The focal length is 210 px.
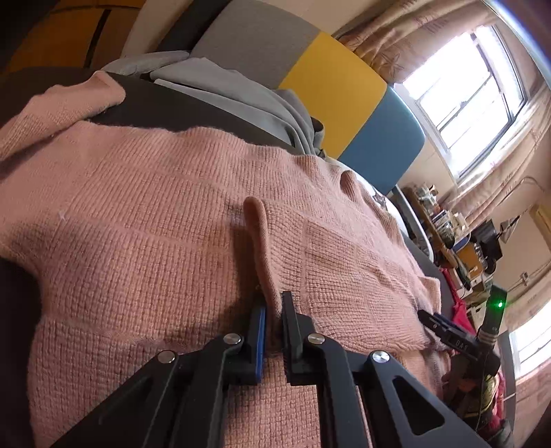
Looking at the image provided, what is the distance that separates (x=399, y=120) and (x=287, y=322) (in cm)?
104.1

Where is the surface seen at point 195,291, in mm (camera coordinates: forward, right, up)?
(105, -40, -28)

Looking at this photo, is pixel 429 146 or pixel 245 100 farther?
pixel 429 146

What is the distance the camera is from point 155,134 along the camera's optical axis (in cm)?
14.3

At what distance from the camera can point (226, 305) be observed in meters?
0.109

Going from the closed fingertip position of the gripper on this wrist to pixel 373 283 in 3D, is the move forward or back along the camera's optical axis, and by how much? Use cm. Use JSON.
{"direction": "forward", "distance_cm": 4.7}

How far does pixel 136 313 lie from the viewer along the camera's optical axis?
82 millimetres

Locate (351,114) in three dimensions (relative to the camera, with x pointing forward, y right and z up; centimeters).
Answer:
(70.3, 32.3, 50.2)

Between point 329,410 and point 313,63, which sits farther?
point 313,63

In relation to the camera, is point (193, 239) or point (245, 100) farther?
point (245, 100)

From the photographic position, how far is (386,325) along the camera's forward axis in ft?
0.504

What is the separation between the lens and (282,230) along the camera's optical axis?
0.474ft

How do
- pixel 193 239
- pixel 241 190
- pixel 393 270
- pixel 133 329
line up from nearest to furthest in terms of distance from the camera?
1. pixel 133 329
2. pixel 193 239
3. pixel 241 190
4. pixel 393 270

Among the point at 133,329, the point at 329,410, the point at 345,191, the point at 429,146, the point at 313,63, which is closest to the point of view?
the point at 329,410

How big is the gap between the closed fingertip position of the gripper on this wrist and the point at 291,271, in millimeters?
20

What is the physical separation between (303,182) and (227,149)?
8.9 centimetres

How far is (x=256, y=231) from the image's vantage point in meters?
0.132

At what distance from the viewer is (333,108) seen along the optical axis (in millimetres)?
685

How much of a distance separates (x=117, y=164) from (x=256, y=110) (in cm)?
46.1

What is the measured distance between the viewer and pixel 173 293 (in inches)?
3.85

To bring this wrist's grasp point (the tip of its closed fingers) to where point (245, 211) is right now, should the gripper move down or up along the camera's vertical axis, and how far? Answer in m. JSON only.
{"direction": "up", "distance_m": 0.054}

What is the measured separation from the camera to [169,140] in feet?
0.493

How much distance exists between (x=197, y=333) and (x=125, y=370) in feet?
0.140

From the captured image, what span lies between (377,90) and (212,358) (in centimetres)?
100.6

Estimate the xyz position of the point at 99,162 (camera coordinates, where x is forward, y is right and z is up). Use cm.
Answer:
(10.2, -11.8, 5.3)

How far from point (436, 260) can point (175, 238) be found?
61.33 inches

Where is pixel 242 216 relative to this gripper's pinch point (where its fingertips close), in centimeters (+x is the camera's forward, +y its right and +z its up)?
(1.5, -1.9, 5.1)
